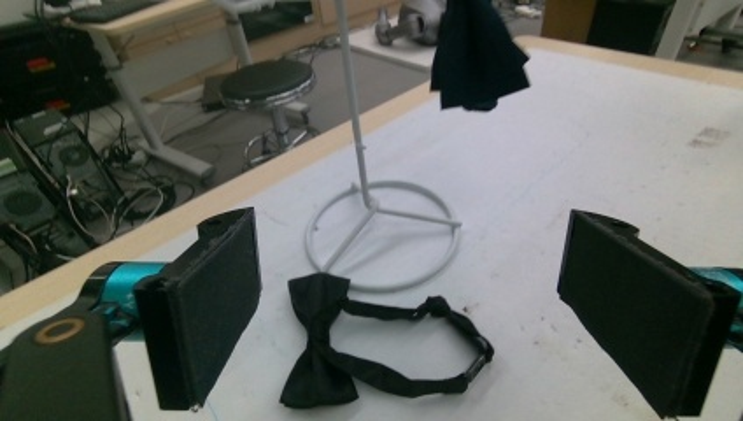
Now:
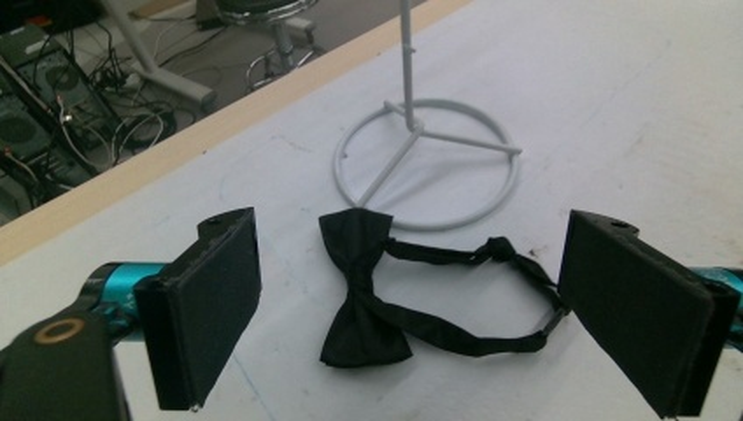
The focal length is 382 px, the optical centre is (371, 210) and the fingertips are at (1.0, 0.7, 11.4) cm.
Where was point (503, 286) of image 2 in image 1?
[439, 339]
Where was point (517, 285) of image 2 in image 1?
[451, 337]
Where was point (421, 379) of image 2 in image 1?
[364, 418]
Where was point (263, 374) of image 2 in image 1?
[232, 416]
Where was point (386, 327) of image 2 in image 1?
[338, 374]
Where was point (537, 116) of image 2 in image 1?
[477, 195]
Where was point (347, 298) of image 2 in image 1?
[307, 348]
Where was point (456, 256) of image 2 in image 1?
[401, 313]
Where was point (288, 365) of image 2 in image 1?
[253, 408]
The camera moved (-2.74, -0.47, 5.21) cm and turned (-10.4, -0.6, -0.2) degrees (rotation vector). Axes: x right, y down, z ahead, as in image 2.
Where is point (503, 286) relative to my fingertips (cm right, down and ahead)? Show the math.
Match in image 1: (439, 339)
Lens distortion: small
Corrected for the turn = (439, 339) rotated by (10.4, 0.6, 0.2) degrees = (440, 266)
Shift in x = 440 - 503 = -63 px
Pixels from centre = 440 - 371 = 69 px
Depth = (focal length · move right - pixels from centre · move ahead) / shift = (382 · (-2.74) - 69 · 5.21) / (-63) = (-1046.68 - 359.49) / (-63) = -1406.17 / (-63) = 22.3 cm
Right of the camera = (x - centre x) · depth / focal length = (503 - 371) · 22.3 / 382 = 7.7 cm
Down from the camera = (y - centre y) · depth / focal length = (286 - 210) · 22.3 / 382 = 4.4 cm
Offset = (right, down, depth) - fingertips = (7.7, 4.4, 22.3) - (1.0, 0.7, 11.4) = (6.7, 3.7, 10.9) cm
Between the fingers? no
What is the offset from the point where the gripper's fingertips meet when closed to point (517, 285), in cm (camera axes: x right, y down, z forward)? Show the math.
Match in image 1: (451, 337)
Lens distortion: small
Corrected for the turn = (451, 337) rotated by (10.4, 0.6, 0.2) degrees = (451, 264)
Shift in x = 451 - 517 = -66 px
Pixels from centre = 451 - 371 = 80 px
Depth = (focal length · move right - pixels from centre · move ahead) / shift = (382 · (-2.74) - 80 · 5.21) / (-66) = (-1046.68 - 416.8) / (-66) = -1463.48 / (-66) = 22.2 cm
Right of the camera = (x - centre x) · depth / focal length = (517 - 371) · 22.2 / 382 = 8.5 cm
Down from the camera = (y - centre y) · depth / focal length = (285 - 210) · 22.2 / 382 = 4.4 cm
Offset = (right, down, depth) - fingertips = (8.5, 4.4, 22.2) - (1.0, 0.7, 11.4) = (7.5, 3.7, 10.8) cm
Between the fingers? no
